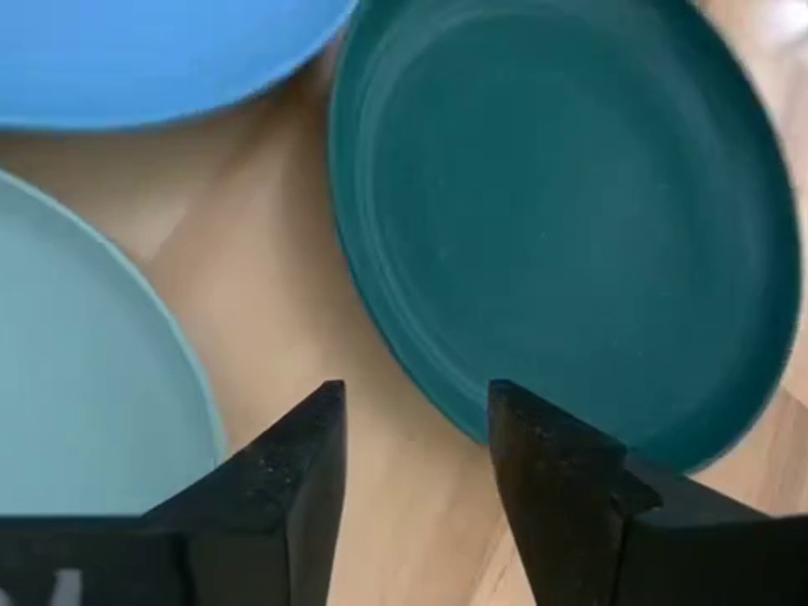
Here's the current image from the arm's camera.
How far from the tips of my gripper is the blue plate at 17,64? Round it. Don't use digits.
Fourteen centimetres.
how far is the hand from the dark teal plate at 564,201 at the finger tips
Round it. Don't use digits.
Thirteen centimetres.
